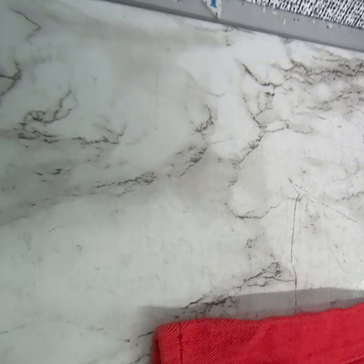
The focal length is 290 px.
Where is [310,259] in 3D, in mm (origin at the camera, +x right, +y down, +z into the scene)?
(89, 50, 186)

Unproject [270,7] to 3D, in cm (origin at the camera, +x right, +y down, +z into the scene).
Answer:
(7.3, -13.1, 24.1)

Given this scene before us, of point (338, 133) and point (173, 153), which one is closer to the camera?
point (173, 153)

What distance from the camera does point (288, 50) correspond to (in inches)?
8.76

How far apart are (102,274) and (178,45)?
5.62 inches

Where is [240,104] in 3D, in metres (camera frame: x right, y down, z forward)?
(0.042, -0.050, 0.205)

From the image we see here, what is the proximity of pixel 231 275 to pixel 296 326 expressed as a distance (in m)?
0.051

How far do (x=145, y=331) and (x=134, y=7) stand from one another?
0.188m

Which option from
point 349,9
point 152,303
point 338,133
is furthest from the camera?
point 349,9

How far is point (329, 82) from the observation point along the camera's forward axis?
0.221 meters

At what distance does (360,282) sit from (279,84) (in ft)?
0.491

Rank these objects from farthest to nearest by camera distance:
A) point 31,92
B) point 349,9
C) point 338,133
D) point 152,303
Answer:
1. point 349,9
2. point 338,133
3. point 31,92
4. point 152,303

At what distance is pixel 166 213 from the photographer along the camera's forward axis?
0.595 feet

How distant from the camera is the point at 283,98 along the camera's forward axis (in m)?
0.212

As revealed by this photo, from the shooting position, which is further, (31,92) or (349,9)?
(349,9)

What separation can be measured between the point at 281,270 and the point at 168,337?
0.080 metres

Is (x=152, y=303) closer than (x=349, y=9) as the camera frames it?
Yes

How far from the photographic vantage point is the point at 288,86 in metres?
0.215

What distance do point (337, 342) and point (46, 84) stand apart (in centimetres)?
22.8

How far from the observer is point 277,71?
21.6cm

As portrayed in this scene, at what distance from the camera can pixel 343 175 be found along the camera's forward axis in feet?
0.670

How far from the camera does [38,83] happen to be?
191mm

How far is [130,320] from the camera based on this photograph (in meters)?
0.165
